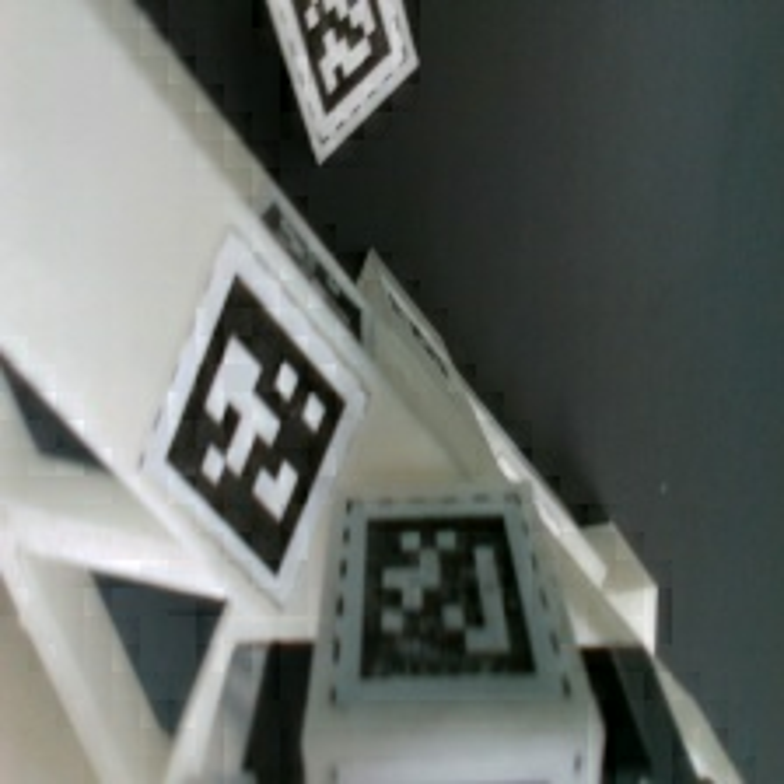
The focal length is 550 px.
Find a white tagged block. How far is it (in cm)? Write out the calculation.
Position in the image: (344, 57)
Edge pixels: (295, 81), (412, 45)
Apparent span = √((412 - 295)² + (81 - 45)²) = 122 px
Actual span ≈ 3.1 cm
Distance from the camera = focal length × actual span / apparent span = 550 × 3.1 / 122 = 14.0 cm
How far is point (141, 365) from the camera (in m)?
0.09
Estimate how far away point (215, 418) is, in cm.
9.6
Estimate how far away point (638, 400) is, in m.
0.20
